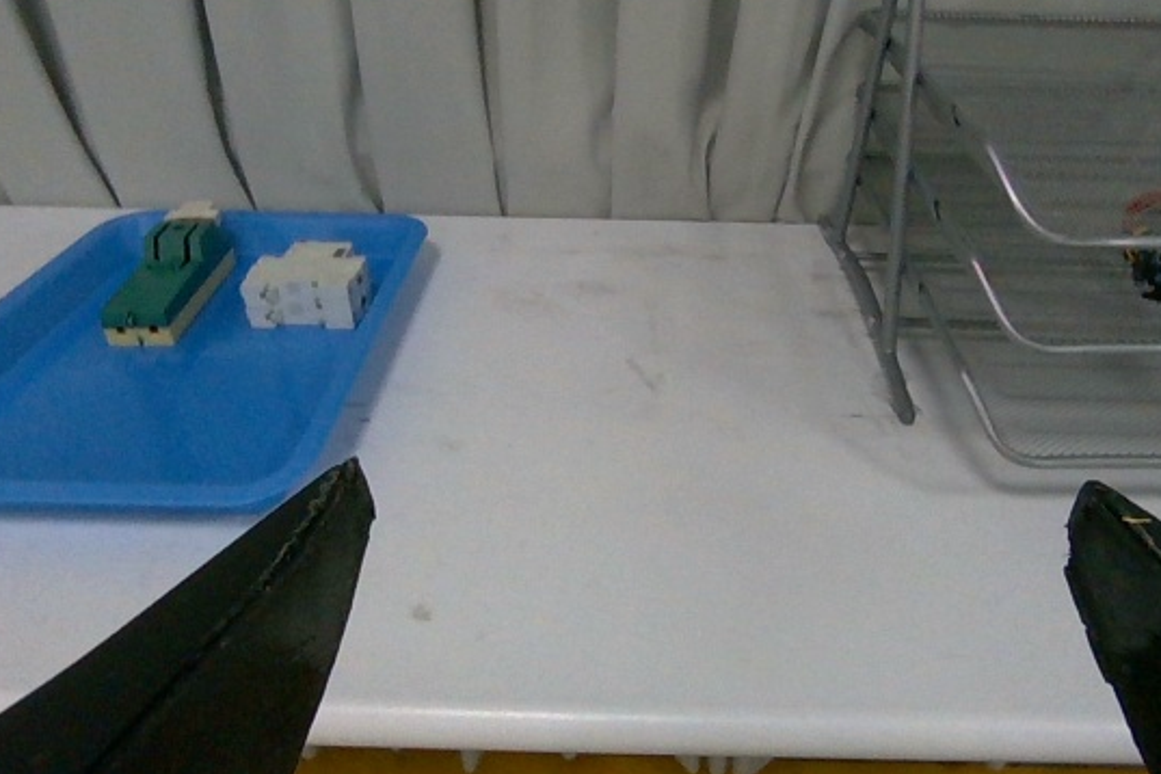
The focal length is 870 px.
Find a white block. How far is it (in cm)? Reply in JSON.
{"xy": [308, 288], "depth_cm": 58.8}
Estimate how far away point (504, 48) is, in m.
0.668
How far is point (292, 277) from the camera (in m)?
0.590
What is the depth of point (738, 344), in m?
0.599
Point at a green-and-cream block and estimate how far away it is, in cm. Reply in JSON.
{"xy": [167, 279], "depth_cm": 60.0}
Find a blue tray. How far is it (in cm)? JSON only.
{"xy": [154, 388], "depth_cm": 54.6}
